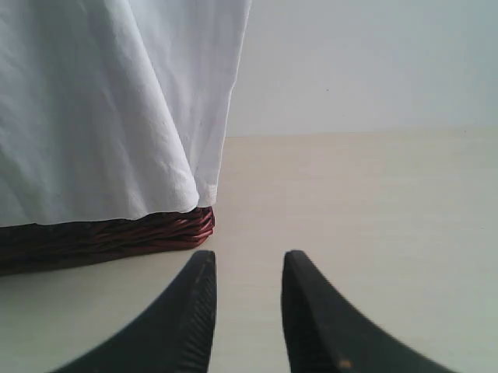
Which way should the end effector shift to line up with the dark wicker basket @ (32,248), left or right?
left
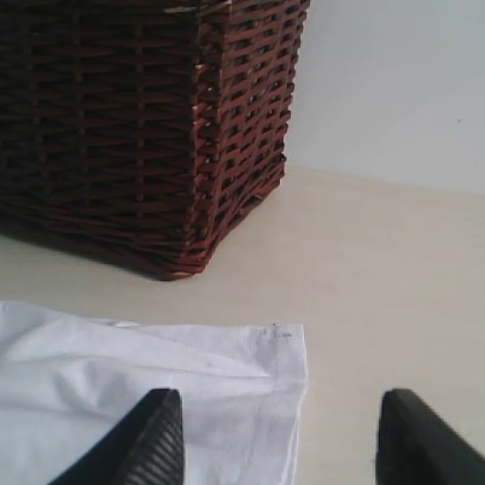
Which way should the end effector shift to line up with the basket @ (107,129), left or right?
left
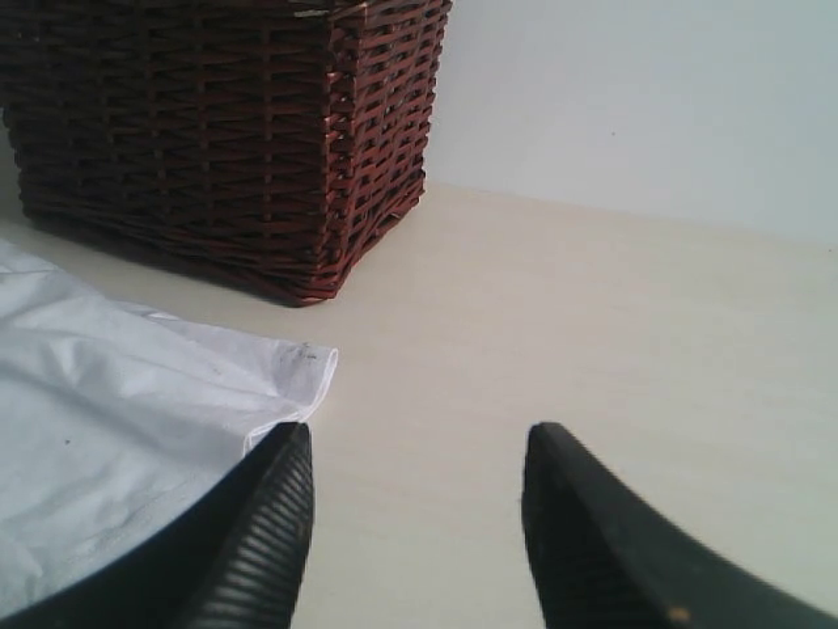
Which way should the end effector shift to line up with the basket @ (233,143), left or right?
left
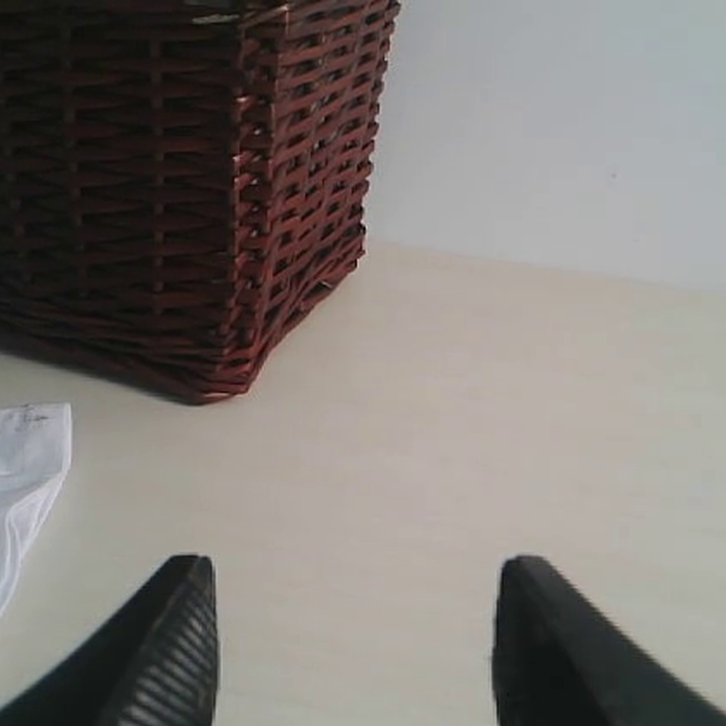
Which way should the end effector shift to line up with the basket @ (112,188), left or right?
left
